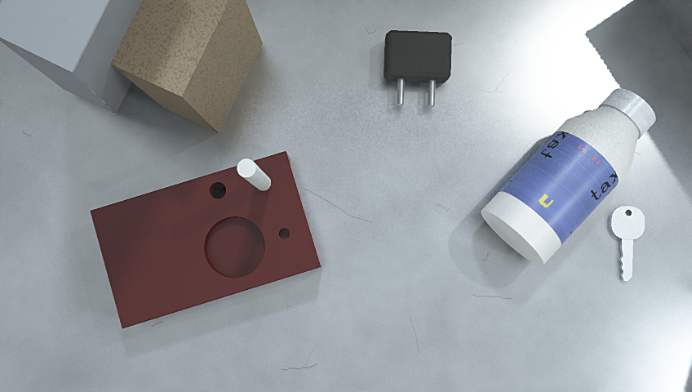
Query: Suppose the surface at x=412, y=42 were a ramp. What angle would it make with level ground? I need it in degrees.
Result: 0
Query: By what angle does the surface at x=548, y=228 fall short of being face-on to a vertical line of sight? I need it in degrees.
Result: 20
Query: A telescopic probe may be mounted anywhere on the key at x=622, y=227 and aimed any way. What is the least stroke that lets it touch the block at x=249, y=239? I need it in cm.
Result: 17.8
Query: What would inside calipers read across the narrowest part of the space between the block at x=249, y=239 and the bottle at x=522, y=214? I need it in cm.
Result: 9.9
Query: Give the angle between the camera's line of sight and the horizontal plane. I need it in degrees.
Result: 85
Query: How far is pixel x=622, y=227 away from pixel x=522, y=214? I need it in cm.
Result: 8.3
